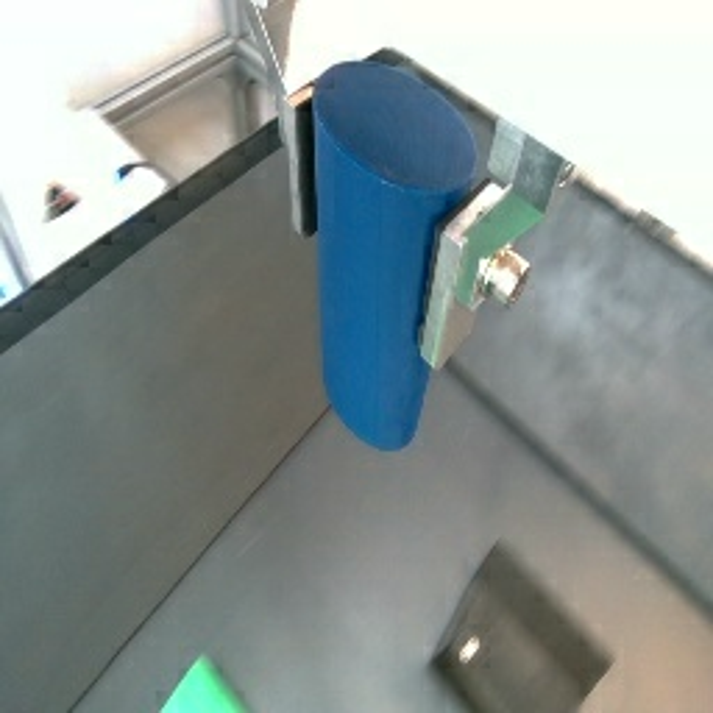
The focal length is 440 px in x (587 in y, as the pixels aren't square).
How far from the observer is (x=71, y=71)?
0.69 metres

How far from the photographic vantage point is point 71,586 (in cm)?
35.5

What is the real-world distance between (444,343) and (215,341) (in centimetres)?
32.2

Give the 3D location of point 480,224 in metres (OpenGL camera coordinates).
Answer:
(0.032, 0.025, -0.106)

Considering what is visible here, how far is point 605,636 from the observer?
16.72 inches

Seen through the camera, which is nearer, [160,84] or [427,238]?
[427,238]

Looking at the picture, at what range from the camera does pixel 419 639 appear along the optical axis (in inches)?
16.20

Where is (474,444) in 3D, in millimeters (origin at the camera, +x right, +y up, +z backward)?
(147, -73, -505)

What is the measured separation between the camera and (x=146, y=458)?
1.263 feet

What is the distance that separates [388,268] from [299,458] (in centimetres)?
37.2

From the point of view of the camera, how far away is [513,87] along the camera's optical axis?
73 mm

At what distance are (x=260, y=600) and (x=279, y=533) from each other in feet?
0.17

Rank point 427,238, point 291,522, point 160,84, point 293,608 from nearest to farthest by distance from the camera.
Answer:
point 427,238
point 293,608
point 291,522
point 160,84

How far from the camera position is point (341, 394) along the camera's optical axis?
17.3cm

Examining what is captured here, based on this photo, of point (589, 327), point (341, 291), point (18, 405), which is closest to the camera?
point (341, 291)

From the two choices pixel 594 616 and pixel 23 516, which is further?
pixel 594 616

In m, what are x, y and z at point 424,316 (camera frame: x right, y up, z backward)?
(0.024, 0.010, -0.139)

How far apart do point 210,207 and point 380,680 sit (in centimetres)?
36.2

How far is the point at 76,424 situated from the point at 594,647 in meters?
0.47

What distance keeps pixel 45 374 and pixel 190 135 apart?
609 mm

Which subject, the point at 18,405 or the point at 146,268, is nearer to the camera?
the point at 18,405

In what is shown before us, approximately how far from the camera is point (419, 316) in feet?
0.47

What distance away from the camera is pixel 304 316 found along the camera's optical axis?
1.561 feet
